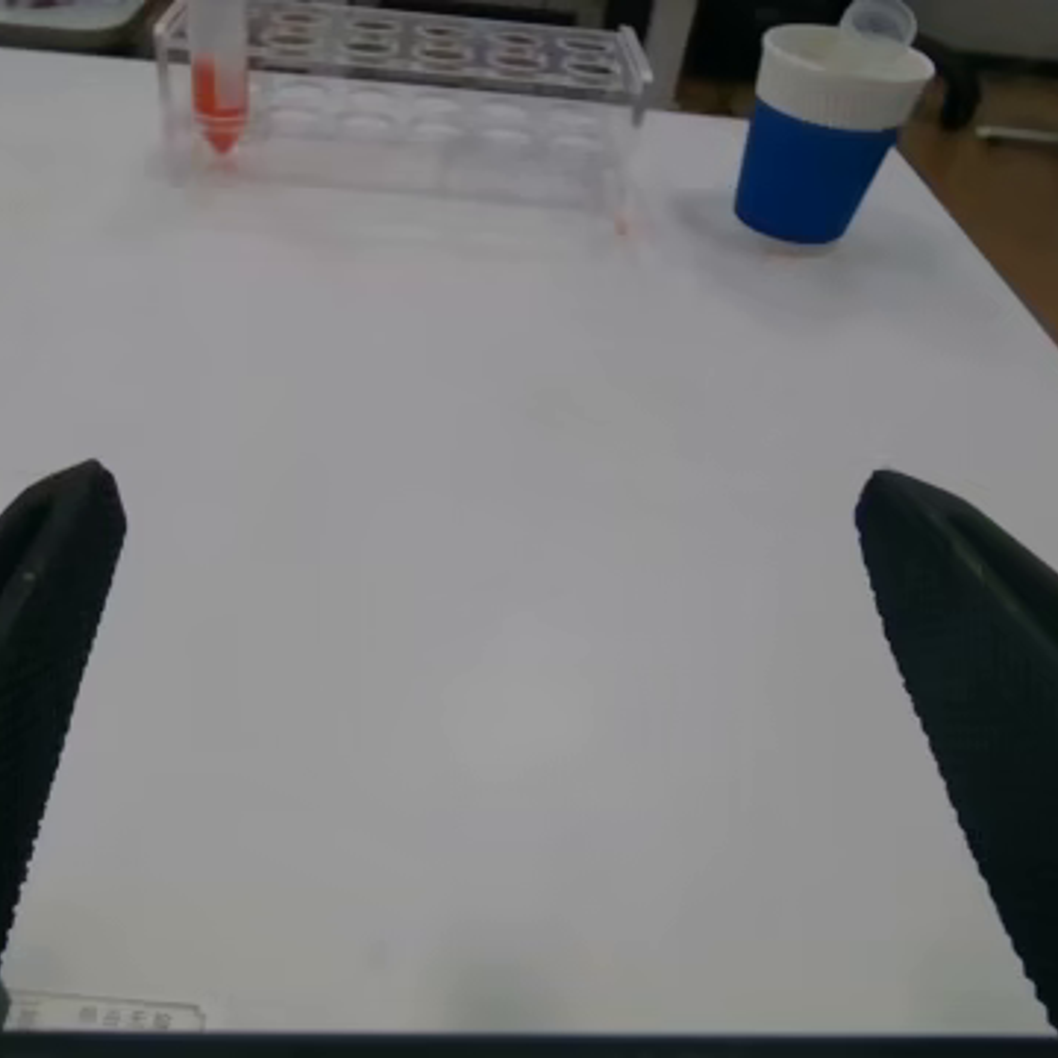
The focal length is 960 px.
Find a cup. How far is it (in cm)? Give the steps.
Position in the image: (833, 107)
Edges: (754, 117), (883, 155)
Size in pixels = √((883 - 754)² + (155 - 117)²) = 134 px
True size ≈ 6.3 cm
Distance from the camera = focal length × true size / size in pixels = 960 × 6.3 / 134 = 45.1 cm
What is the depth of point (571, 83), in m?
0.46
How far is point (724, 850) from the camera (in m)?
0.25
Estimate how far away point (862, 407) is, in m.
0.40
